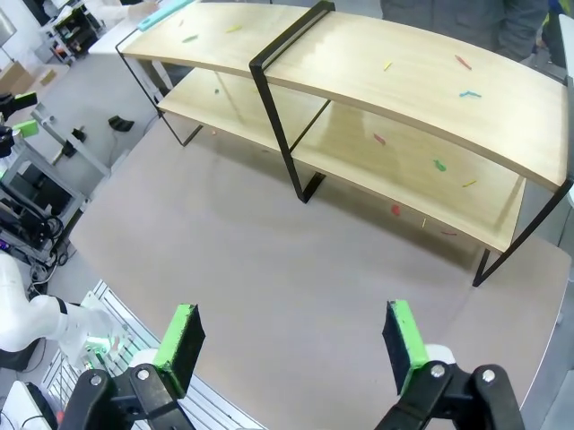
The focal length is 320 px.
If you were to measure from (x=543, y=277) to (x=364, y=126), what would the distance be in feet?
1.533

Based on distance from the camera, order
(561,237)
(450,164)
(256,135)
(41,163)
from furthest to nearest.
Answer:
(41,163) > (561,237) > (256,135) > (450,164)

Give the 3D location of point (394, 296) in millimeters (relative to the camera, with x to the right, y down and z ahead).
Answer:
(196, 138, 566)

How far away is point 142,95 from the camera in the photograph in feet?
8.339

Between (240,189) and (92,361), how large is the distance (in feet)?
2.088

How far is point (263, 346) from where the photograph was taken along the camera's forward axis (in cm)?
58.1

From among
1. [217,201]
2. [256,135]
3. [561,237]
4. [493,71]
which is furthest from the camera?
[561,237]

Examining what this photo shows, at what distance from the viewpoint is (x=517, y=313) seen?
48.5 cm

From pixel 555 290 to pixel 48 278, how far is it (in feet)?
8.889

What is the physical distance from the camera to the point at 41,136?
2.887m

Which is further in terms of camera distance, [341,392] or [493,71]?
[341,392]

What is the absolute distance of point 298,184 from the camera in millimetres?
635

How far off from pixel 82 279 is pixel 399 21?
224.4cm

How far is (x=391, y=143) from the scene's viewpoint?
52.5 centimetres

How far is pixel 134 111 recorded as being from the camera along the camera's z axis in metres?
2.455

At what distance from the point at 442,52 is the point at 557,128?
0.181 metres

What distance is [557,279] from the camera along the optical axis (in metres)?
0.483

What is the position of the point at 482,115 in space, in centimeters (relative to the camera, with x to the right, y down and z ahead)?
(21.6, -11.8, 30.2)

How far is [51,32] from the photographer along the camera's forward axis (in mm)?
3264

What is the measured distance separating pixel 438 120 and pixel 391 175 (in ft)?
0.621

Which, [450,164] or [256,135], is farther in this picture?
[256,135]

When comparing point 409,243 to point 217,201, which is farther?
point 217,201

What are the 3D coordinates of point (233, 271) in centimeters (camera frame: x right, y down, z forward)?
(-11.2, 10.6, 66.4)
